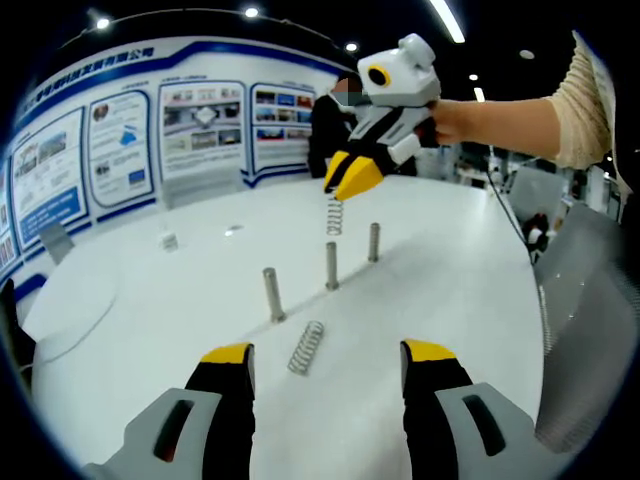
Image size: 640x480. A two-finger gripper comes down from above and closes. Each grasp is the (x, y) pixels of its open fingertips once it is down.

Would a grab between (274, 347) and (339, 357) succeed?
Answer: Yes

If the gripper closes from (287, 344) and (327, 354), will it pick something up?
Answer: Yes

